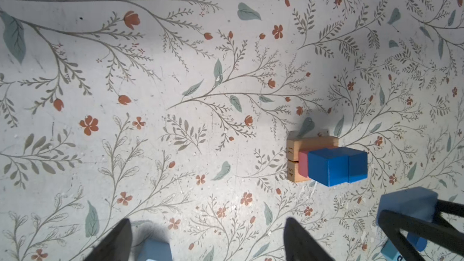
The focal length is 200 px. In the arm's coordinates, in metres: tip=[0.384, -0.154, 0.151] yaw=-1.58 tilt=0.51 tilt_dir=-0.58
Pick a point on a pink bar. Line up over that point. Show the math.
Pink bar: pixel (303, 164)
Where the gripper would land: (168, 158)
Offset right in the picture ≈ 0.164 m
Offset up in the picture ≈ -0.013 m
Picture right, in the arm's axes = (cos(yaw), sin(yaw)) = (cos(-1.58), sin(-1.58)) = (-0.009, -1.000)
Picture up, in the arm's axes = (-sin(yaw), cos(yaw)) = (1.000, -0.009)
Move = offset right × picture right + offset up × picture up = 0.164 × (-0.009, -1.000) + (-0.013) × (1.000, -0.009) = (-0.014, -0.164) m
Target = tip + move = (0.384, -0.154) + (-0.014, -0.164) = (0.370, -0.318) m
Length of the move = √((-0.014)² + (-0.164)²) = 0.165 m
Already lined up (within 0.02 m)? 0.165 ≥ 0.02, so no
